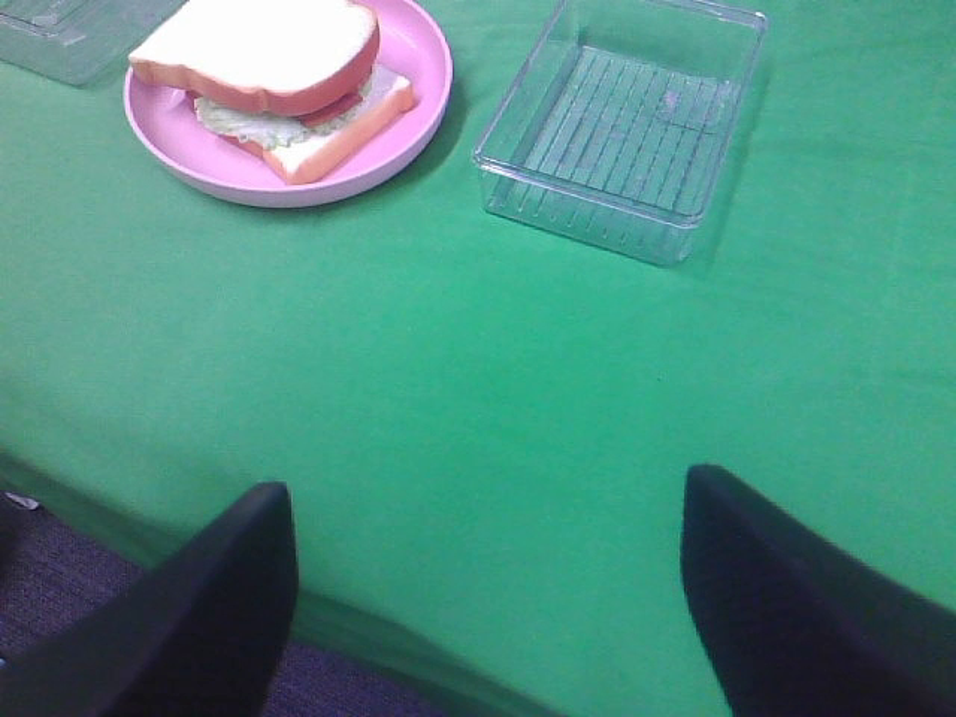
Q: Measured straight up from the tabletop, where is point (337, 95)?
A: 41 millimetres
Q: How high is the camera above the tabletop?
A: 341 millimetres
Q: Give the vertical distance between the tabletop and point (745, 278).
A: 0 millimetres
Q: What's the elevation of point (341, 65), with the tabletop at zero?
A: 54 millimetres
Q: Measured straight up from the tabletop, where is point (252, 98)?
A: 47 millimetres
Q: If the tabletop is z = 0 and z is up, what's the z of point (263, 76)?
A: 55 millimetres
